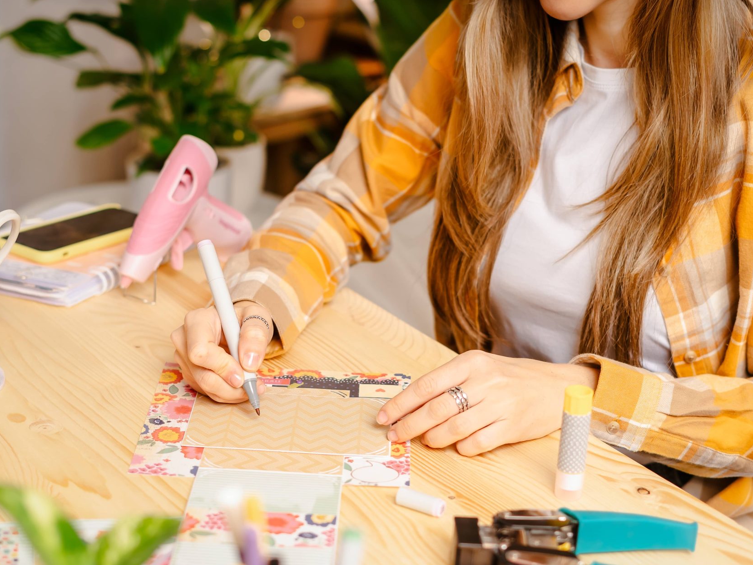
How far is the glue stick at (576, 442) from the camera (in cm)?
79.2
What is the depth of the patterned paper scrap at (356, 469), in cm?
89.3
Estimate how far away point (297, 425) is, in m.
0.905
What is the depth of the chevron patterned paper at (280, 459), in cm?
84.8
